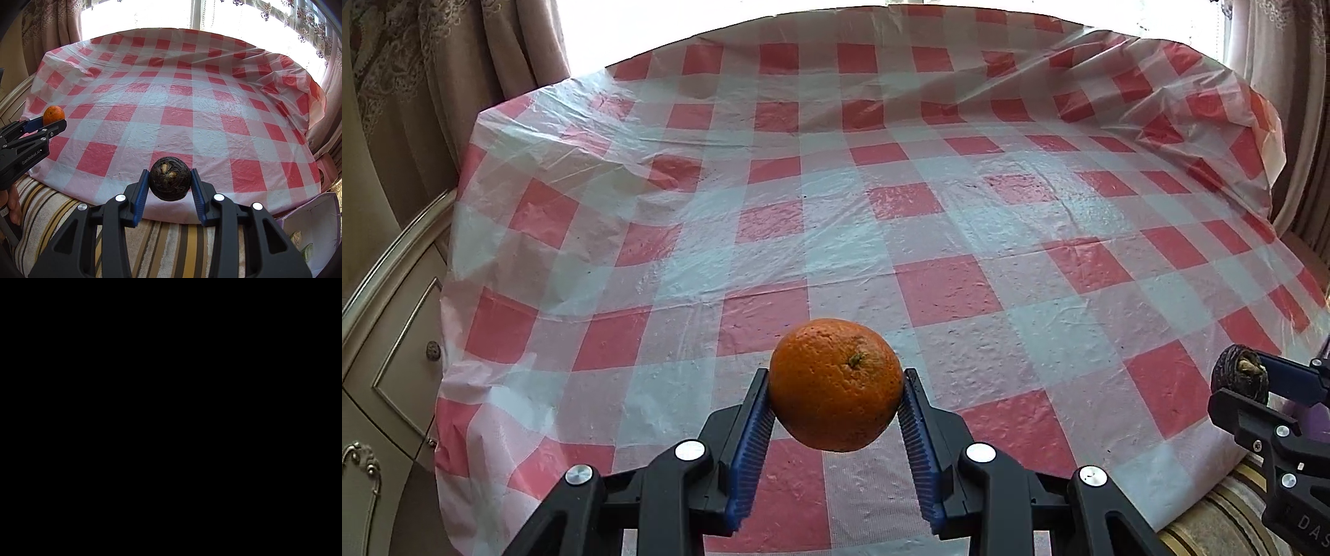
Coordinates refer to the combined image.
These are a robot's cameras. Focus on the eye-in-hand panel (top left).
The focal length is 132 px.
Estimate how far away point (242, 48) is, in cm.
41.1
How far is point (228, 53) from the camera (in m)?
0.43
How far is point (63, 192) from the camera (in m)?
0.13
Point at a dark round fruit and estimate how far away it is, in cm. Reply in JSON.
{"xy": [170, 178], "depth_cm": 10.3}
